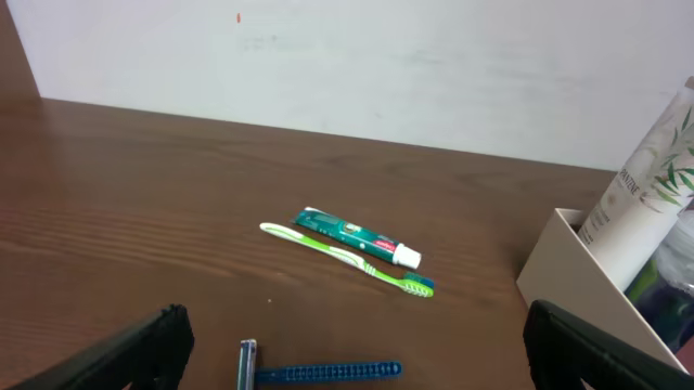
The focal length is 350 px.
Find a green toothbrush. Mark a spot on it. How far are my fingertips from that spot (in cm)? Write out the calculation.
Where the fingertips would meet: at (346, 320), depth ≈ 9.5 cm
Green toothbrush: at (415, 285), depth ≈ 32.3 cm
Ahead = object depth − fingertip depth = 32.3 − 9.5 = 22.8 cm
Right of the fingertips ≈ 6.1 cm
Down from the fingertips ≈ 4.8 cm
Distance = √(ahead² + right² + down²) = √(22.8² + 6.1² + 4.8²) = 24.1 cm
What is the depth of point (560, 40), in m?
0.517
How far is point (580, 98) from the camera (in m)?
0.558
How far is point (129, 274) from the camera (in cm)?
30.4
